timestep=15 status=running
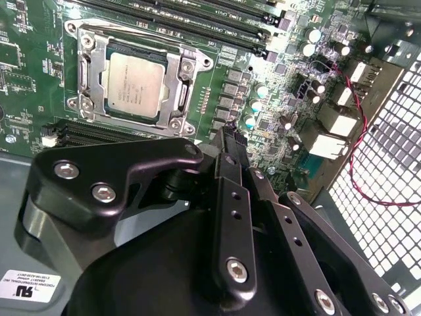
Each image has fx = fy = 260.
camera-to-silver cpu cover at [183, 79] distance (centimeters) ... 18.9
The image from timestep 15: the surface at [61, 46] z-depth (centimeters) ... 18.0
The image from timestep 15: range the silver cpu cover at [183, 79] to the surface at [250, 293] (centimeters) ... 15.8
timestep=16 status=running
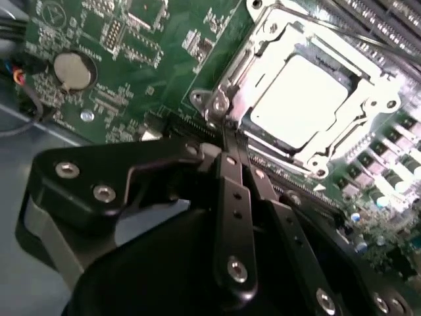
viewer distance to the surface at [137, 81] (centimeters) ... 14.7
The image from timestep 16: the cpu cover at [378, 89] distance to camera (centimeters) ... 13.9
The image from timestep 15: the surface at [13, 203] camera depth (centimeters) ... 19.1
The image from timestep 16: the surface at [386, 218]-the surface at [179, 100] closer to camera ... surface at [179, 100]
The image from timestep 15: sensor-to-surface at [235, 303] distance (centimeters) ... 6.1
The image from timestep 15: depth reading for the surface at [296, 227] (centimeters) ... 9.3
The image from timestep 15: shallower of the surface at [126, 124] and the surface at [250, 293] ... surface at [250, 293]
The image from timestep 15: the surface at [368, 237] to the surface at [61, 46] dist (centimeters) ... 23.9
